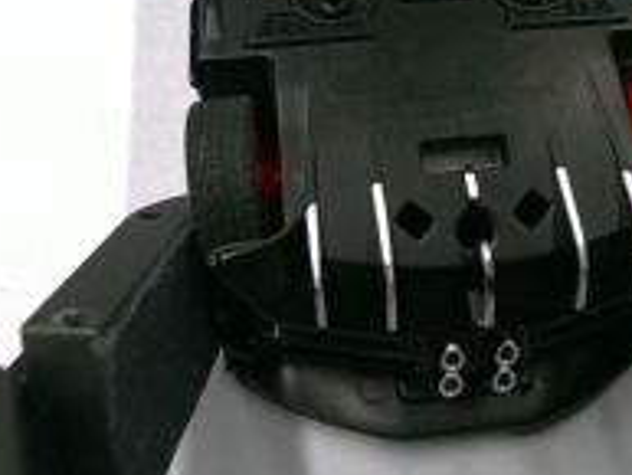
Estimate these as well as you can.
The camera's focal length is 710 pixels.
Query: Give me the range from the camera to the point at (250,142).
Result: ~0.082 m
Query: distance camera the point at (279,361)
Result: ~0.087 m
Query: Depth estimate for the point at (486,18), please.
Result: ~0.085 m
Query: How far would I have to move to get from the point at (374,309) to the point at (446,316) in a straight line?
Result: ~0.008 m
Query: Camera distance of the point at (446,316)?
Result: ~0.075 m
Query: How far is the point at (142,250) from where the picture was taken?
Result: ~0.078 m
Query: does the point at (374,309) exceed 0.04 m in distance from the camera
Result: yes
